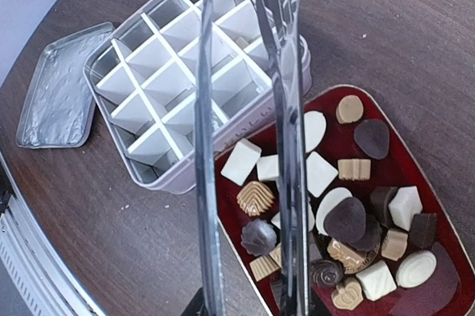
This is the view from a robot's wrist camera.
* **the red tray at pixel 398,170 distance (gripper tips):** 177 mm.
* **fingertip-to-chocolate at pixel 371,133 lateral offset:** Right by 97 mm.
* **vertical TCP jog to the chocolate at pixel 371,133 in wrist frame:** Up by 14 mm.
